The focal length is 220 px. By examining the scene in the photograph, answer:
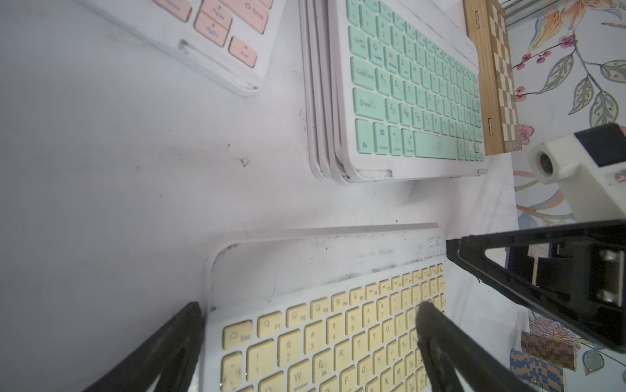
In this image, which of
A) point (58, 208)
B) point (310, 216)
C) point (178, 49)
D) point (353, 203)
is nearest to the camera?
point (58, 208)

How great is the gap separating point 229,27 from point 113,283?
11.7 cm

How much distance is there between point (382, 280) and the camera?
0.528 ft

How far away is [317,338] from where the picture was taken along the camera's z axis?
0.12m

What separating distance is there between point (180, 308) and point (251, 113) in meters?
0.09

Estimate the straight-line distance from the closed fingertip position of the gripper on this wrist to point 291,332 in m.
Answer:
0.03

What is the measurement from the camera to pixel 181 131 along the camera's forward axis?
0.319 feet

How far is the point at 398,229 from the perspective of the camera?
0.19 meters

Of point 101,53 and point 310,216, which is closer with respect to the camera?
point 101,53

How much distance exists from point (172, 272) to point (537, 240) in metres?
0.20

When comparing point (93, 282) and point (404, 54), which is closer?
point (93, 282)

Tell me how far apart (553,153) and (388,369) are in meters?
0.20

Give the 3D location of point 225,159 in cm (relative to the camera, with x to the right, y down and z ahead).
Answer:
(-4.2, -1.5, 10.8)

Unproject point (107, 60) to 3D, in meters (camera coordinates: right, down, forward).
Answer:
(-0.077, -0.047, 0.083)

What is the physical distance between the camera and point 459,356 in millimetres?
69

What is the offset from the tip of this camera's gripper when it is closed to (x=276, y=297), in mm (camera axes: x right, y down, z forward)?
(-18, 0, 16)

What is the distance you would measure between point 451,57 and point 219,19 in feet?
0.72

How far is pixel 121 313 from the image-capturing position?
81mm

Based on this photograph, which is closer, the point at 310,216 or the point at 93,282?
the point at 93,282

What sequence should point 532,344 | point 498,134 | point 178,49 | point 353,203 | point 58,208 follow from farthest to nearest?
point 532,344 → point 498,134 → point 353,203 → point 178,49 → point 58,208

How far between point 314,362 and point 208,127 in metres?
0.13

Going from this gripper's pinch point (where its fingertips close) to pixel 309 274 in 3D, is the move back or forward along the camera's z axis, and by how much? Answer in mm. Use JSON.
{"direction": "forward", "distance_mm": 29}

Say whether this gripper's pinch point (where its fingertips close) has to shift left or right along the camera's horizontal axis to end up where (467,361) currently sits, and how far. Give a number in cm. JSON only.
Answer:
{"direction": "right", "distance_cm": 4.7}

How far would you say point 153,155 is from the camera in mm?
90

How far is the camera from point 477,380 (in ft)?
0.20

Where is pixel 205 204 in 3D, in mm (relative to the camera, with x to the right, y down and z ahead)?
(-49, 6, 101)

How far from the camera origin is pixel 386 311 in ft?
0.53
